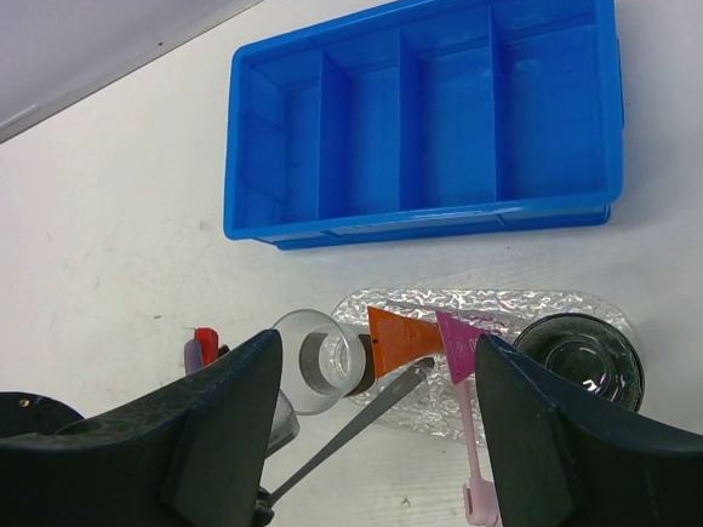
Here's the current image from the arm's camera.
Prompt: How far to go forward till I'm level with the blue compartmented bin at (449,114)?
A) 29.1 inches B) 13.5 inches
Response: B) 13.5 inches

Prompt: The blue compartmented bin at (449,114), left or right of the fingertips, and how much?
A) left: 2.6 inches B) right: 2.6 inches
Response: B) right: 2.6 inches

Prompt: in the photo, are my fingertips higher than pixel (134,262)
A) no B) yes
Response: A) no

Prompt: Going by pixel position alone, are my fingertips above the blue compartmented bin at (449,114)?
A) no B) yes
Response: A) no

